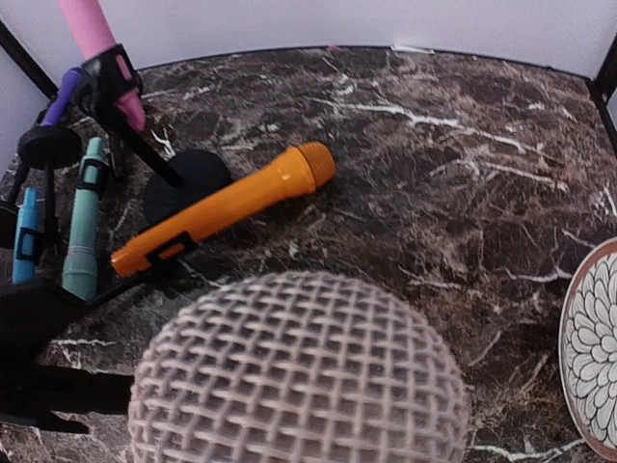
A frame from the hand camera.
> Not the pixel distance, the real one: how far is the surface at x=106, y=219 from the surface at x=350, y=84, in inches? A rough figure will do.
The distance is about 14 inches.
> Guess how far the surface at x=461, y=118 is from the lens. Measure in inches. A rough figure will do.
It's about 14 inches away.
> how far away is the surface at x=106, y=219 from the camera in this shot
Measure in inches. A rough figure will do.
About 15 inches.
